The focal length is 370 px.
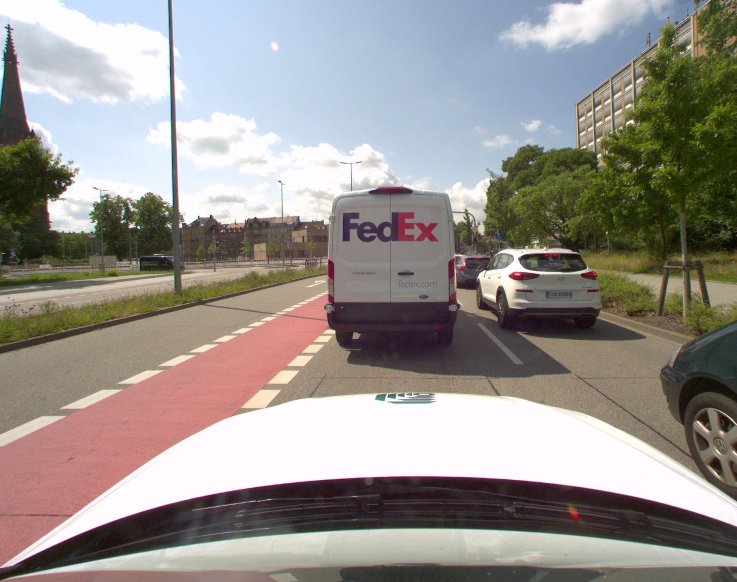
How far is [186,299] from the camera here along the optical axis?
11886mm

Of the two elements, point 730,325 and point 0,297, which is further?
point 0,297

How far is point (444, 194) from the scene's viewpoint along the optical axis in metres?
5.36

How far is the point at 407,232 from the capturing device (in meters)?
5.37

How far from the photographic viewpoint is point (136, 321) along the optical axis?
9347 mm

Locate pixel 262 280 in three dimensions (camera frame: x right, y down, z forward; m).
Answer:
(-5.10, -0.57, 18.49)

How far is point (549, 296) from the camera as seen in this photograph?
660 cm

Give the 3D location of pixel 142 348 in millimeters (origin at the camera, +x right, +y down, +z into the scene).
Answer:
(-3730, 913, 6628)

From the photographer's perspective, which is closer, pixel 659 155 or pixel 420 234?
pixel 420 234

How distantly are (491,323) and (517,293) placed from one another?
50.2 inches

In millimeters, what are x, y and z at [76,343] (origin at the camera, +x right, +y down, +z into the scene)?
(-5095, 874, 7084)

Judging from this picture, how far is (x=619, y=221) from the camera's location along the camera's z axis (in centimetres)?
1650

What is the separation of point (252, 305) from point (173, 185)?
5.03 m

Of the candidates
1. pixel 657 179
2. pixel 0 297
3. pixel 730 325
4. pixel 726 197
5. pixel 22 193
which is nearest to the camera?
pixel 730 325

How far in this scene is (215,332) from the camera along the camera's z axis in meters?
7.76

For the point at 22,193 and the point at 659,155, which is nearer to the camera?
the point at 659,155

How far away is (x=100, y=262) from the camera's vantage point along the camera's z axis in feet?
224

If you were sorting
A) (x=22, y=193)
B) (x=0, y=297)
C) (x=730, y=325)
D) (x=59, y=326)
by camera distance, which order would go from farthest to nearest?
(x=22, y=193)
(x=0, y=297)
(x=59, y=326)
(x=730, y=325)

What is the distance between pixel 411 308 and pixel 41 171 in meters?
32.2

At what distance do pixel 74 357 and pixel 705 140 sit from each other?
10.8 m

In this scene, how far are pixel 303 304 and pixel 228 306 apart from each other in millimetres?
2220

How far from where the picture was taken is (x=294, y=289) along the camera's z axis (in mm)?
16593

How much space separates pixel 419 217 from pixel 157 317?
755cm
